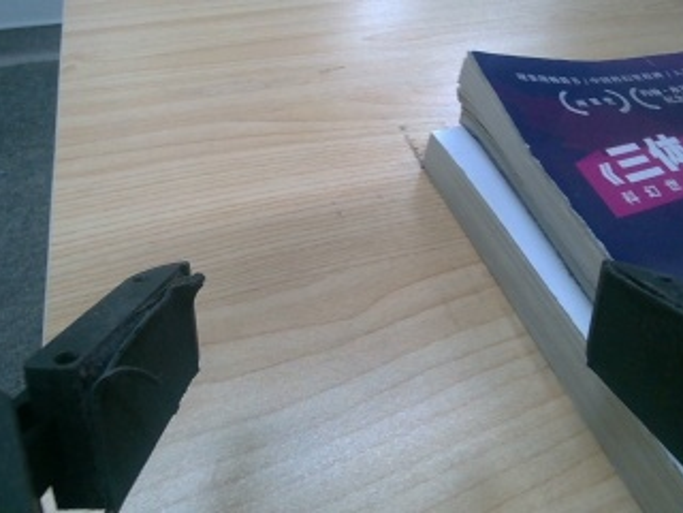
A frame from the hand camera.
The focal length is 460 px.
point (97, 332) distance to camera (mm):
66
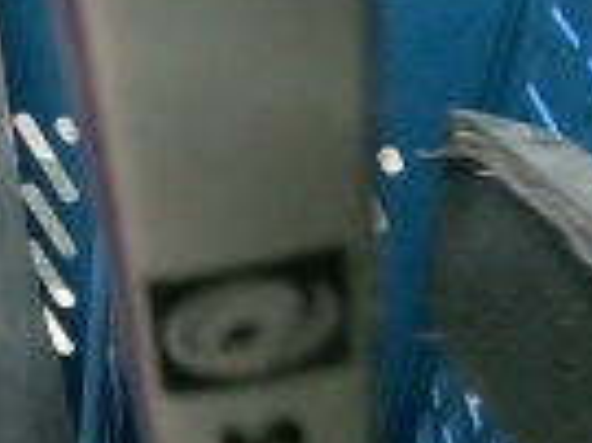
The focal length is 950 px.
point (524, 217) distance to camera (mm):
89
